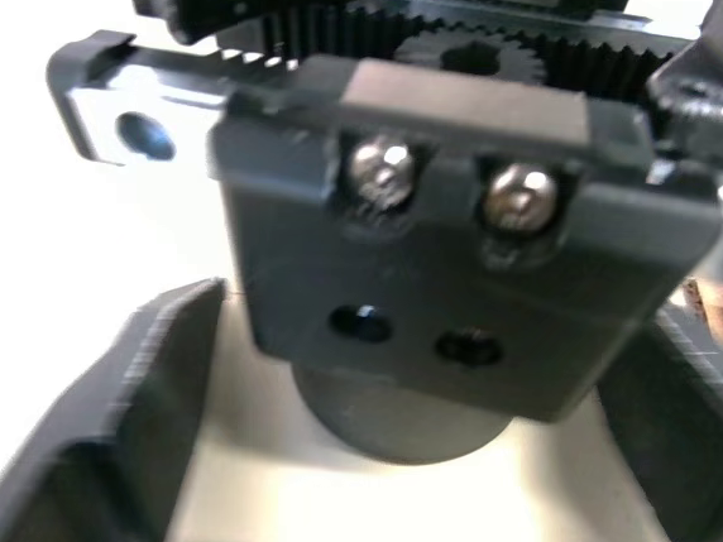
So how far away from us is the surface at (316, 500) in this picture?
8.2 cm
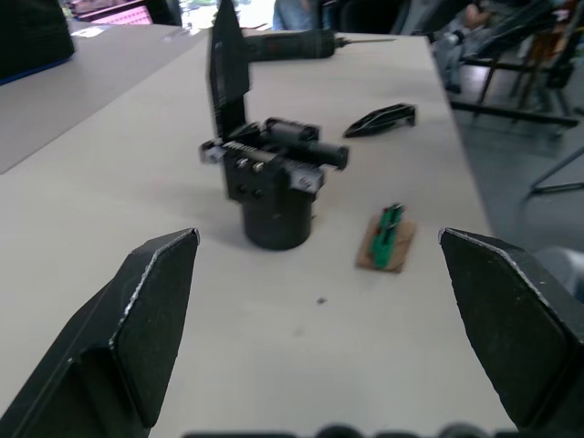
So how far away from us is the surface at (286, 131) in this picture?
21.7 cm
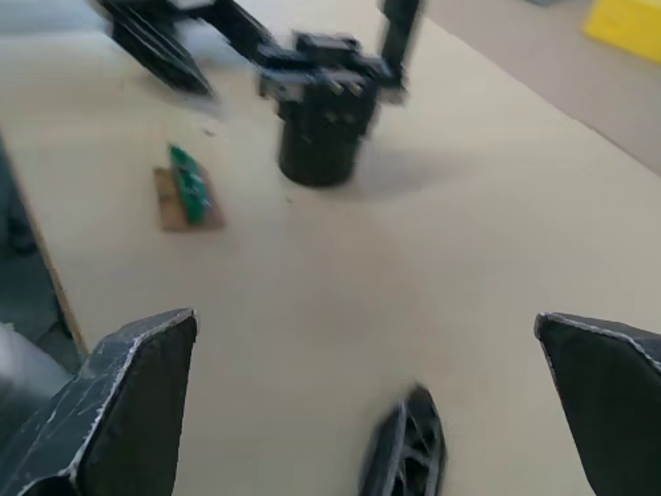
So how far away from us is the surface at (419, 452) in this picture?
17.5 cm
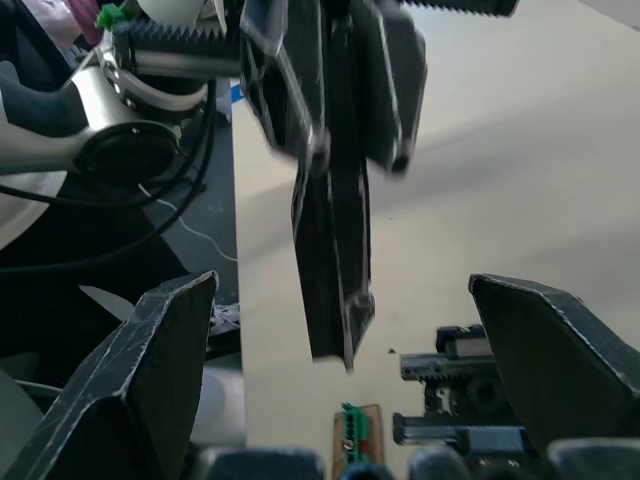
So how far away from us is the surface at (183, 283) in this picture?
8.6 cm
